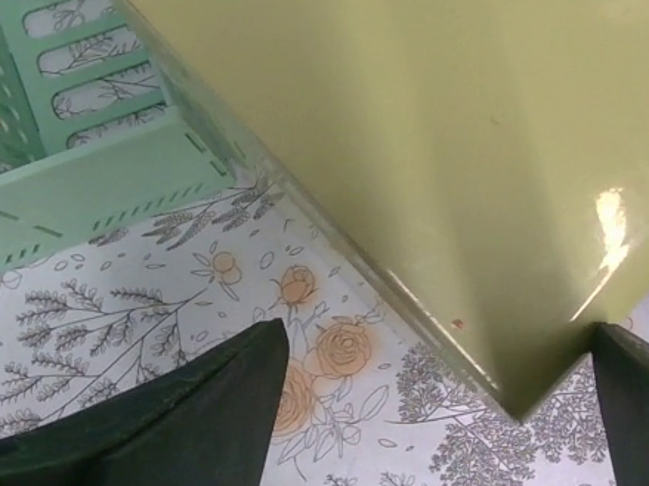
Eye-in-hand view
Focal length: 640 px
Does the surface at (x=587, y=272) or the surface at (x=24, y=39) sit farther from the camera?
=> The surface at (x=24, y=39)
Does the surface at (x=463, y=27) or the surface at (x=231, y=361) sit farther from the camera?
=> The surface at (x=463, y=27)
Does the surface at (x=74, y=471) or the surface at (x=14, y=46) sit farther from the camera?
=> The surface at (x=14, y=46)
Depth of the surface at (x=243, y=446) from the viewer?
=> About 12.3 cm
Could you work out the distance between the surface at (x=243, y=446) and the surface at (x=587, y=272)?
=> About 8.3 cm
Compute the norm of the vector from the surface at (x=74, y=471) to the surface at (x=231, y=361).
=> About 4.8 cm
